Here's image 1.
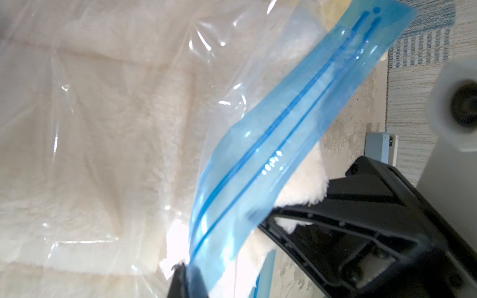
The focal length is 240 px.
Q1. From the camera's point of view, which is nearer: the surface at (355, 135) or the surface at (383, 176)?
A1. surface at (383, 176)

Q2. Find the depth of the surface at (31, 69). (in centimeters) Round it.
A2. 15

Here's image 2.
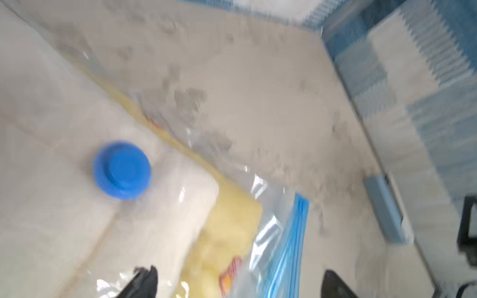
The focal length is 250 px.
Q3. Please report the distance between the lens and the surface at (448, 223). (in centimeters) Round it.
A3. 62

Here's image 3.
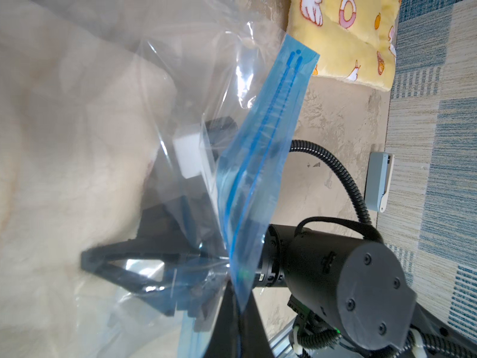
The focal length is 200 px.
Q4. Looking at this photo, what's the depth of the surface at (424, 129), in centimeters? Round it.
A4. 57

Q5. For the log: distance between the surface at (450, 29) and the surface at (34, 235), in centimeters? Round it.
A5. 88

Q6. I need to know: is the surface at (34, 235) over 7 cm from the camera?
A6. Yep

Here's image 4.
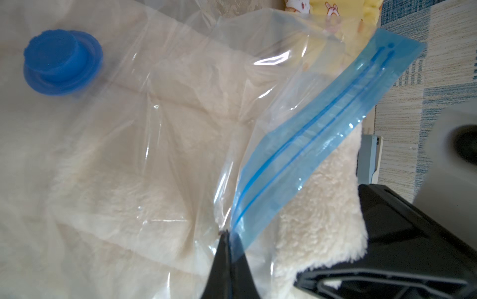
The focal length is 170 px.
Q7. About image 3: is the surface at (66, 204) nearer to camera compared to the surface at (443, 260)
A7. Yep

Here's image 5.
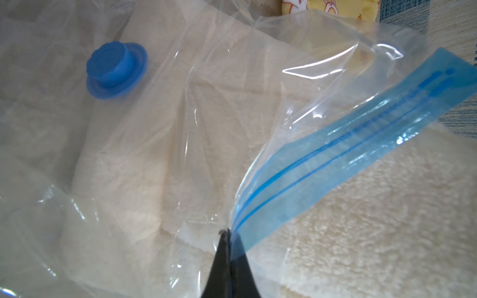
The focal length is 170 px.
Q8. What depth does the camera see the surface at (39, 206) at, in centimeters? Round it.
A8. 15

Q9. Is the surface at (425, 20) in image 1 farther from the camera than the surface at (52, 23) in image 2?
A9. Yep

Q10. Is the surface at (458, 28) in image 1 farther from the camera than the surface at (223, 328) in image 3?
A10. Yep

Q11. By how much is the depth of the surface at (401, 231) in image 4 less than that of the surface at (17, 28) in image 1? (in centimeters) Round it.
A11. 4

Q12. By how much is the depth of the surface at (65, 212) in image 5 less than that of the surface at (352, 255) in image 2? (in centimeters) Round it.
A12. 30

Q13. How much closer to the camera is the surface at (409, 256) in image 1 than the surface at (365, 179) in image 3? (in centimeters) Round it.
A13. 38

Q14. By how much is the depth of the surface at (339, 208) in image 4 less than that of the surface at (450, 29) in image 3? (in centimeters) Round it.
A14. 41

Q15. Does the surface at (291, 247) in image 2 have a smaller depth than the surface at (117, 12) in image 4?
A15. Nope

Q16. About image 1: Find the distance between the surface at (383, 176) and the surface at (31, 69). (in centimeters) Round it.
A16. 26

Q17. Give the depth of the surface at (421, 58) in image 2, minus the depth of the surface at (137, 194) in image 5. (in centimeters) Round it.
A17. 47

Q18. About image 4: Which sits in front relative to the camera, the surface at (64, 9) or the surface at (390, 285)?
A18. surface at (390, 285)

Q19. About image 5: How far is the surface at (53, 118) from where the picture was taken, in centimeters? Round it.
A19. 15

